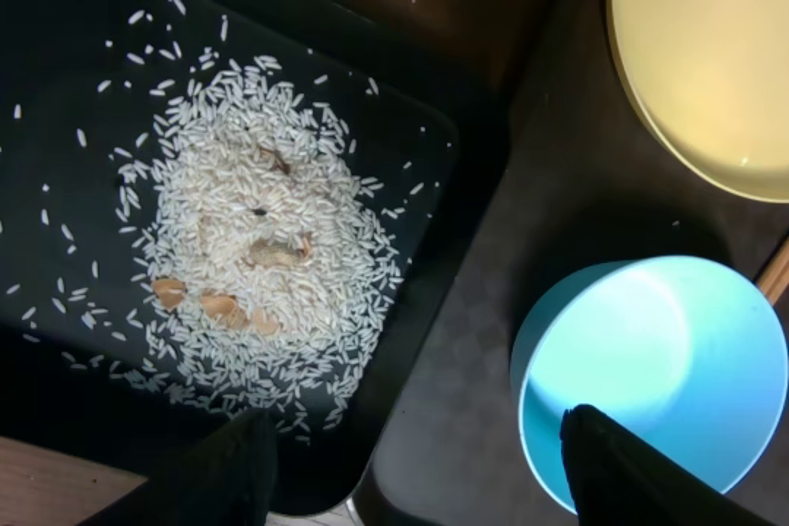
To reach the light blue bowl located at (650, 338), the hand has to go right.
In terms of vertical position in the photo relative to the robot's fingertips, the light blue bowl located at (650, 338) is further up.
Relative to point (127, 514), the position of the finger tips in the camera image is higher.
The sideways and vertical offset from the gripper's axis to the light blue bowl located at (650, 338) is 0.119 m right and 0.066 m down.
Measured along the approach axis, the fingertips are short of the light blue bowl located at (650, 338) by 0.127 m.
